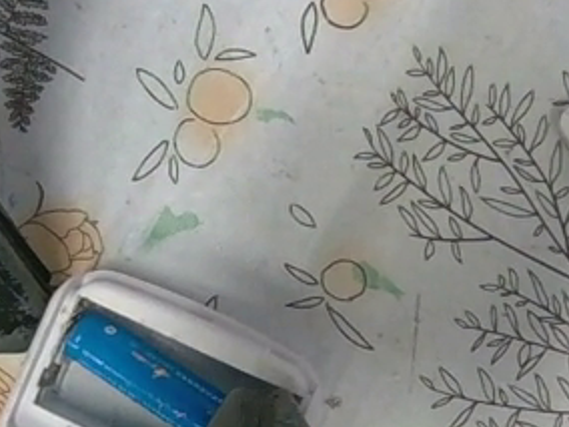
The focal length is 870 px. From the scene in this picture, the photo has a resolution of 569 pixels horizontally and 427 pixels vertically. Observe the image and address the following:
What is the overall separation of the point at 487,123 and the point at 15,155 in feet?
0.30

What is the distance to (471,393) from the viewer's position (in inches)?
6.30

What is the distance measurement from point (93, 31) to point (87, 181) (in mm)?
30

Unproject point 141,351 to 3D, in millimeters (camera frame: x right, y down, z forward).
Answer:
(-26, 25, 157)

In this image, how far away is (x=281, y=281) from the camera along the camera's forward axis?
16.7 centimetres

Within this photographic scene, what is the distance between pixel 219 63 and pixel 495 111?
0.175 feet

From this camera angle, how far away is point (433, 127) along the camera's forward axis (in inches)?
6.52

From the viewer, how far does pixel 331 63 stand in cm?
16.9

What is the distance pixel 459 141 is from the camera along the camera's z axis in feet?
0.54

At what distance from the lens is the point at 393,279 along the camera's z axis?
164 mm

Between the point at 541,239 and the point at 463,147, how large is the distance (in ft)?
0.07

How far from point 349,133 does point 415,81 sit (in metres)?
0.02

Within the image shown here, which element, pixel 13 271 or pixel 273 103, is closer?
pixel 13 271

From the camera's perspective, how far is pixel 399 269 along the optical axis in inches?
6.45

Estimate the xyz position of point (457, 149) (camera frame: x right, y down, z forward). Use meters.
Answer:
(0.032, -0.012, 0.165)

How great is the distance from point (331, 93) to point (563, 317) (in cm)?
6.0

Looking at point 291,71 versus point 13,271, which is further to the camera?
point 291,71

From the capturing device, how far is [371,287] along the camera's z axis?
16.4 centimetres

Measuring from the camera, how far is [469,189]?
0.537ft

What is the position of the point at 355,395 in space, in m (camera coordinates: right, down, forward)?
(0.013, 0.035, 0.163)
